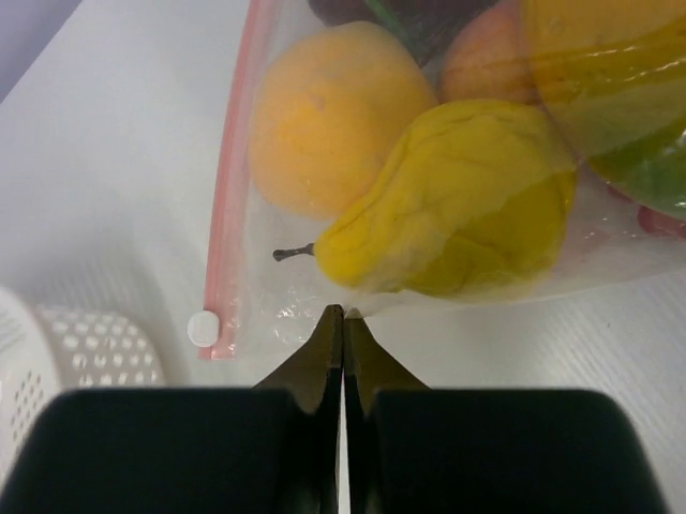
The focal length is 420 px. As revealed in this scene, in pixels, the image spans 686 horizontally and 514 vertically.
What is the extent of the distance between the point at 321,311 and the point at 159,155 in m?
0.162

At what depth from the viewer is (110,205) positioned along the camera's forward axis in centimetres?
30.6

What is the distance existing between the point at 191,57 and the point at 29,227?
20.0 centimetres

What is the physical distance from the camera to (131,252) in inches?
11.65

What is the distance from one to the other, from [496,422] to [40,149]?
0.418m

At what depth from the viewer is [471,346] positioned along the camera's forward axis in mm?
205

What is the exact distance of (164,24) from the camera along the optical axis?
29.2cm

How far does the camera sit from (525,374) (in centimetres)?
19.5

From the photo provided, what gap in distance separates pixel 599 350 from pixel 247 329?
0.189 meters

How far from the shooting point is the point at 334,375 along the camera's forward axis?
0.292 feet

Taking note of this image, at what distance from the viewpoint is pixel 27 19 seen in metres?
0.328

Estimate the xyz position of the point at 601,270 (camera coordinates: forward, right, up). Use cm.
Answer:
(18.3, 11.2, -0.4)

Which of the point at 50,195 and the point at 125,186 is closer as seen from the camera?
the point at 125,186

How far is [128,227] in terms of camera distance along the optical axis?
0.299 metres

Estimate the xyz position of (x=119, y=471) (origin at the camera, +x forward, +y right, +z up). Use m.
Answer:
(0.030, -0.017, -0.015)

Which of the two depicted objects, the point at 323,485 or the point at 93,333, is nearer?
the point at 323,485
